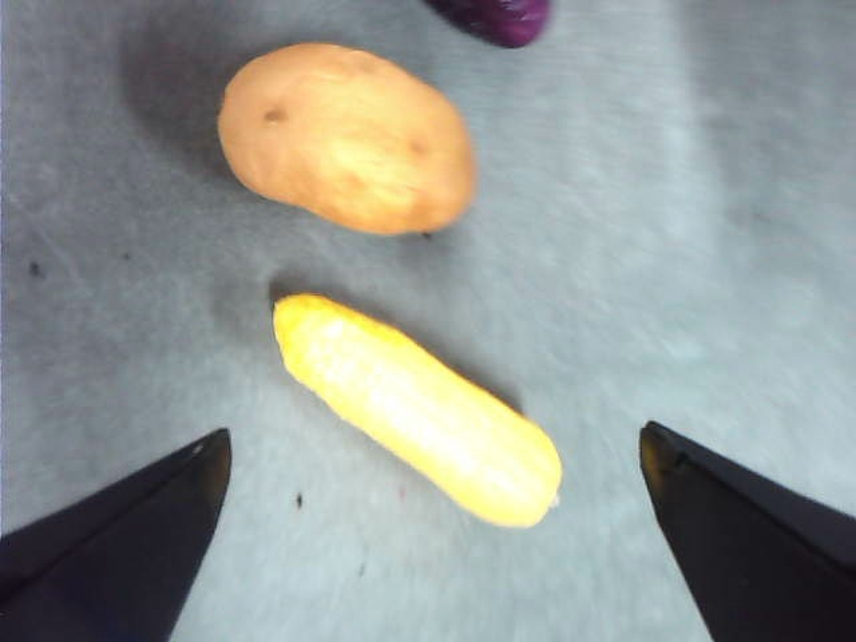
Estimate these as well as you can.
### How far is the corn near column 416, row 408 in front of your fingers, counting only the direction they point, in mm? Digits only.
81

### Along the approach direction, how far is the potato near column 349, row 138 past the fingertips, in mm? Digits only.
95

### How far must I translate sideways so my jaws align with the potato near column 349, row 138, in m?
0.029 to the left

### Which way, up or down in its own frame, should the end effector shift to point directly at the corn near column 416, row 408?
down

